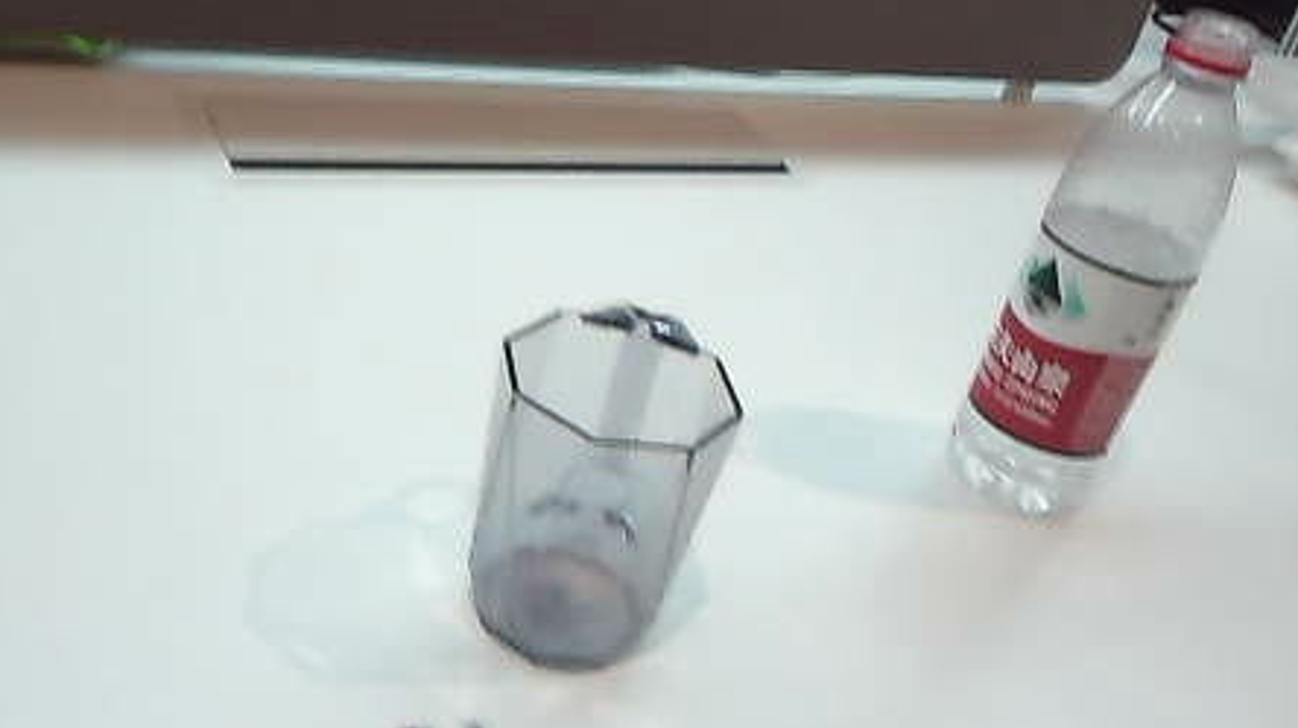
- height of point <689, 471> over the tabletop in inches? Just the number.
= 3.5
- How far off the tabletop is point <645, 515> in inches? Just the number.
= 2.8
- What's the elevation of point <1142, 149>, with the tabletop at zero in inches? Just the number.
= 6.8
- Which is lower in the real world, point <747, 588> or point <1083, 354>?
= point <747, 588>
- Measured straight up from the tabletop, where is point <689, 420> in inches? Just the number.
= 3.3
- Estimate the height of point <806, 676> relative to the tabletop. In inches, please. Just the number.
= 0.0
